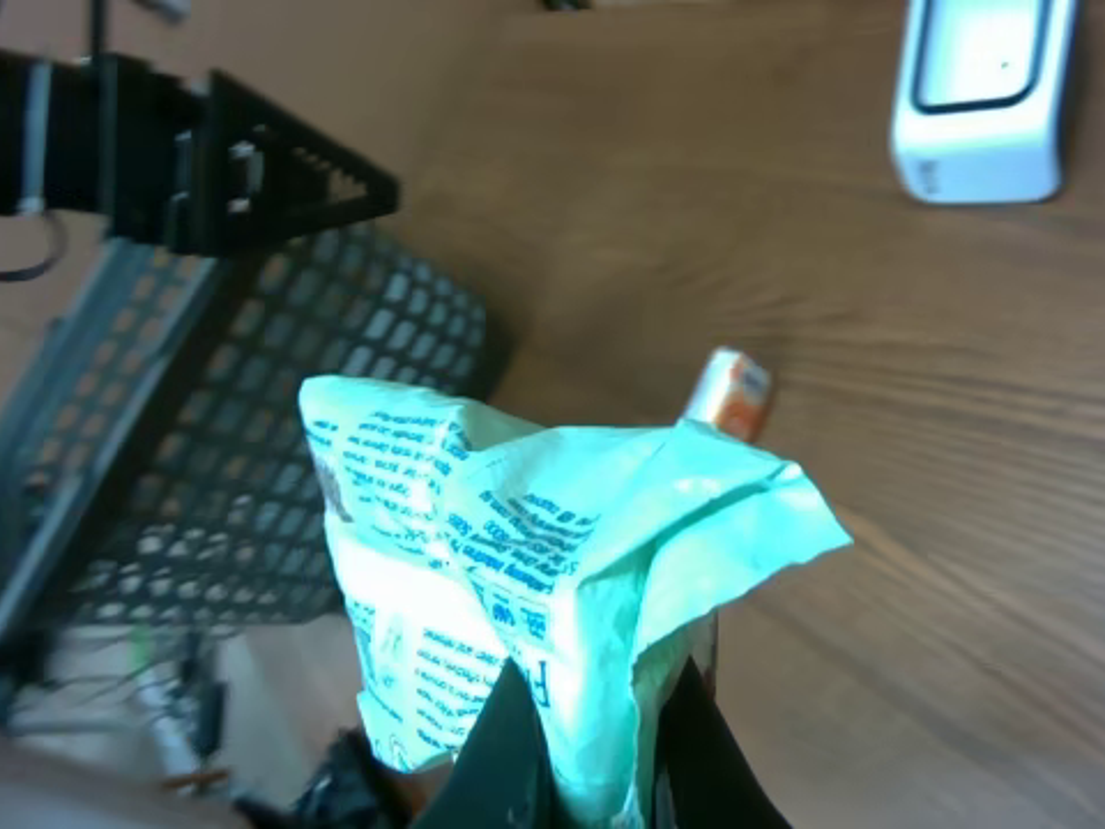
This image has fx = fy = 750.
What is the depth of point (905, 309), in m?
0.477
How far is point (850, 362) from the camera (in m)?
0.488
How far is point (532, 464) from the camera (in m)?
0.102
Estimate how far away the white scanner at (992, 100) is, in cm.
41.6
